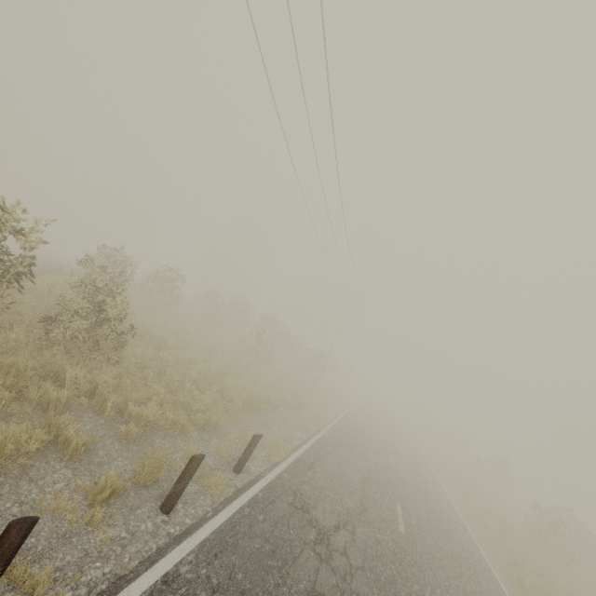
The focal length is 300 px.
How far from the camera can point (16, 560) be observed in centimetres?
317

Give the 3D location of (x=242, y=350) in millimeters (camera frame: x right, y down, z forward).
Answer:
(-3942, 3744, 21203)

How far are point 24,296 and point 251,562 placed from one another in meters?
9.21

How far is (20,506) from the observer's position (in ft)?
12.1

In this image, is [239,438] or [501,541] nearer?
[239,438]

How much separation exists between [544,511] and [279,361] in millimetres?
20386

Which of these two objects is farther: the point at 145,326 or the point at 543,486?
the point at 543,486

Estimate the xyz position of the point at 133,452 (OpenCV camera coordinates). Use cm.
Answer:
(-316, 296, 573)

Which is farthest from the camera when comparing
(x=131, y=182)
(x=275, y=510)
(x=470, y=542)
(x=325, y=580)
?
(x=131, y=182)

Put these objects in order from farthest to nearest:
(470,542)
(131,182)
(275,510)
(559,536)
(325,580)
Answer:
(131,182) > (559,536) > (470,542) > (275,510) > (325,580)

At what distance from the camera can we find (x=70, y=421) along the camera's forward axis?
5.11m

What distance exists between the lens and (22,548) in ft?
10.8

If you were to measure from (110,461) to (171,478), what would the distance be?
1149 millimetres

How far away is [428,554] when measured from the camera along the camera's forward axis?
8.22m

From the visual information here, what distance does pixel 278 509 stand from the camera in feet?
20.7

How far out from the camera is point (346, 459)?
474 inches

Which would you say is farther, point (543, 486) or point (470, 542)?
point (543, 486)

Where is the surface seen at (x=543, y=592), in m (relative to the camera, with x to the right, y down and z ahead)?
(9.08, 10.91, 11.03)

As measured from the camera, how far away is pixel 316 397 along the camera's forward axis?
73.6 ft

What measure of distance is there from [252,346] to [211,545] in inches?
682
